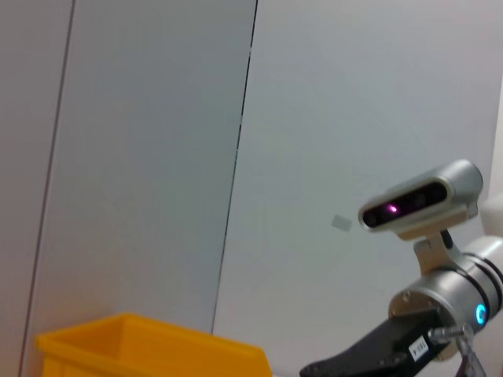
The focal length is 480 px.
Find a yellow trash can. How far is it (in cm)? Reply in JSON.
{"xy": [149, 345], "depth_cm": 56.6}
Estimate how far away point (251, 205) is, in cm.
83.3
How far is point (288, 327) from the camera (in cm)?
79.9
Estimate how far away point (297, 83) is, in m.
0.82
